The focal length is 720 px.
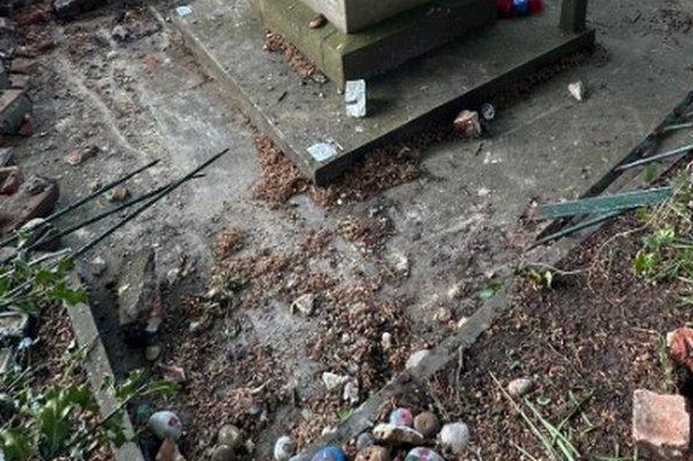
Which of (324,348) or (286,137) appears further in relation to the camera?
(286,137)

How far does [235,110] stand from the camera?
4.89 metres

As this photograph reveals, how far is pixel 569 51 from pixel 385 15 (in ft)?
4.30

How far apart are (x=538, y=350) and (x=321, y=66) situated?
9.09 feet

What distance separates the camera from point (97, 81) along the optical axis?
5.31 meters

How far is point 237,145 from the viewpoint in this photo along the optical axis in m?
4.59

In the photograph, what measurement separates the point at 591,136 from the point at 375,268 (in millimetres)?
1649

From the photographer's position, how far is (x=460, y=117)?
4365 mm

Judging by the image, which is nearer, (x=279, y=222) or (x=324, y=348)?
(x=324, y=348)

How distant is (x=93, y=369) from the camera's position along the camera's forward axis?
9.95ft

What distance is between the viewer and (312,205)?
13.3 feet

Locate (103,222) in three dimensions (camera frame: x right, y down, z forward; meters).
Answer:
(-1.36, -0.05, 4.19)

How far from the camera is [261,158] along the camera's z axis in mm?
4437

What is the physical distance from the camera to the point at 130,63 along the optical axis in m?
5.48

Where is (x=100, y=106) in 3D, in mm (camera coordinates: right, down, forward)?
(-1675, -854, 5064)

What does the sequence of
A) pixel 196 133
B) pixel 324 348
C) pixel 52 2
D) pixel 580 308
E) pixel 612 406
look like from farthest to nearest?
pixel 52 2 > pixel 196 133 > pixel 324 348 > pixel 580 308 > pixel 612 406

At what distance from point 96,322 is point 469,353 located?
1746mm

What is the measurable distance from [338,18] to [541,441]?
3159mm

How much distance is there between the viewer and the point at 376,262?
143 inches

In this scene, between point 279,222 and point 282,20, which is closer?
point 279,222

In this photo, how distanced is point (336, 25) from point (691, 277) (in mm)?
2929

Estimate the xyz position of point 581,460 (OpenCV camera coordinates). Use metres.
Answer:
(0.72, 0.71, 2.18)

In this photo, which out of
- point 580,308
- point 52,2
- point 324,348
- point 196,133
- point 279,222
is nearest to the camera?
point 580,308
